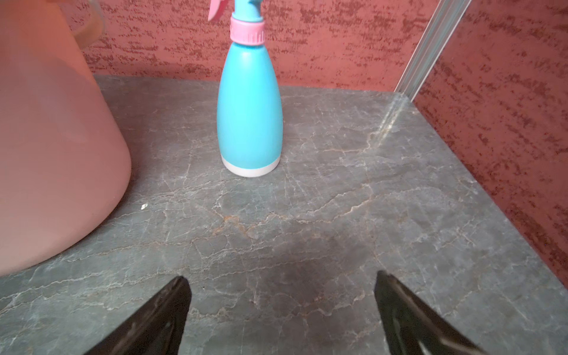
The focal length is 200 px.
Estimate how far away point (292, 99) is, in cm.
38.9
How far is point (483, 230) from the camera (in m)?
0.241
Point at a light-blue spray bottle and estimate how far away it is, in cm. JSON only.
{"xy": [249, 104], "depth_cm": 19.7}
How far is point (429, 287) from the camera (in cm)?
19.6
